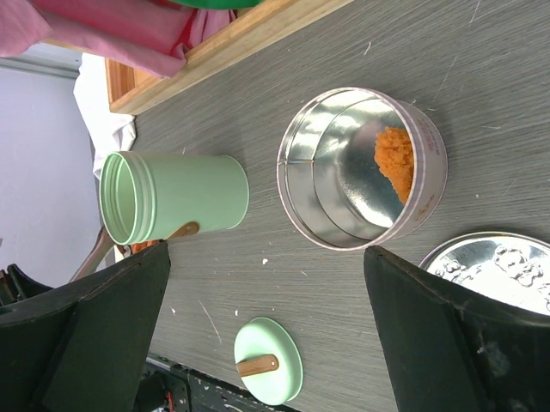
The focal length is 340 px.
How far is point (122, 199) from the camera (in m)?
0.431
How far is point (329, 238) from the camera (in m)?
0.313
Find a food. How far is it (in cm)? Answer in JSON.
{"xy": [394, 158], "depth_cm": 26.7}
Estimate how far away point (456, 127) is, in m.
0.272
